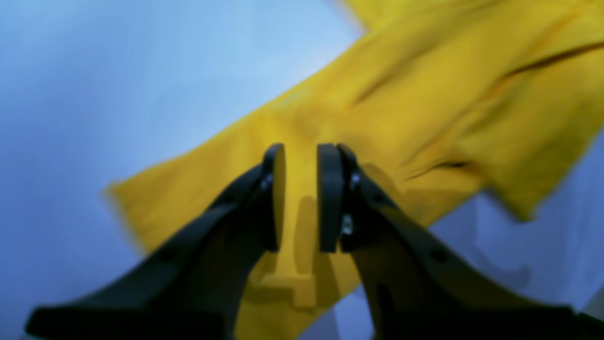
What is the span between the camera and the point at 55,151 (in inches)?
8.26

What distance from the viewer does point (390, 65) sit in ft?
0.643

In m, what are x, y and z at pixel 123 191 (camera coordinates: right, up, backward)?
(-0.142, -0.015, -0.197)

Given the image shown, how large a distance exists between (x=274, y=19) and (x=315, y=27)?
3.4 cm

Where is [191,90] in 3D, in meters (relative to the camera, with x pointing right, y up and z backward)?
(-0.093, 0.066, -0.206)

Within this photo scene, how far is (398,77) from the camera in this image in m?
0.199

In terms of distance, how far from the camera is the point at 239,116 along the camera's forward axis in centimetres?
20.5

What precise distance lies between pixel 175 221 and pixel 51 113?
14.4 cm

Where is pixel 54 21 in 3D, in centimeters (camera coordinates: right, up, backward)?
(-21.8, 13.0, -21.5)

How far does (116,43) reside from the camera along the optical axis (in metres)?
0.211

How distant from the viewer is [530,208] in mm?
186

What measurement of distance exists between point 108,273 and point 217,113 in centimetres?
15.5

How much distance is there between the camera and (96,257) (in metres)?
0.204

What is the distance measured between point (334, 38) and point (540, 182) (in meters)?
0.188

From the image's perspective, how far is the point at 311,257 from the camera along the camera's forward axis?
196mm

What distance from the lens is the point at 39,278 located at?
207mm

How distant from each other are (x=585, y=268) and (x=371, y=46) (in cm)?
22.8

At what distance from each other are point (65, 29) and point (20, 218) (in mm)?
164
